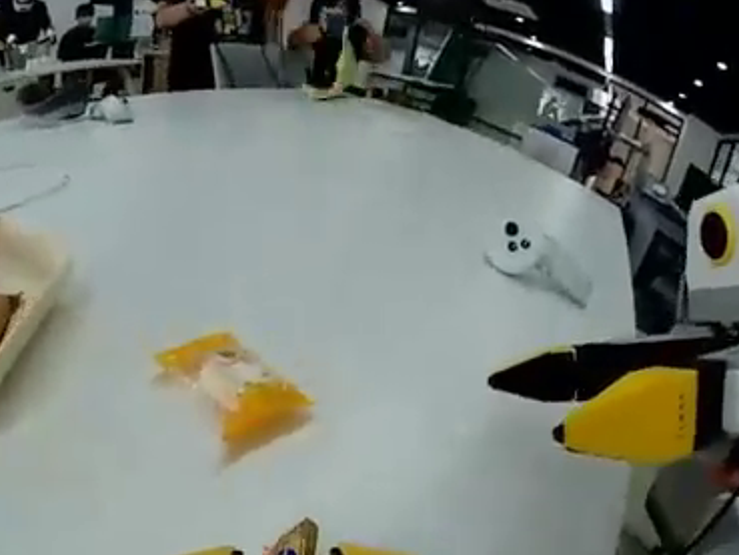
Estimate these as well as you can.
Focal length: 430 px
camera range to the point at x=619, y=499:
8.3 inches
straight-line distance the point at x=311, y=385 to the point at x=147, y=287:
5.3 inches
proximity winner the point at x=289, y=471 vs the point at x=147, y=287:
The point at x=289, y=471
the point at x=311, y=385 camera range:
8.9 inches
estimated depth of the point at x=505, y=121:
215.8 inches
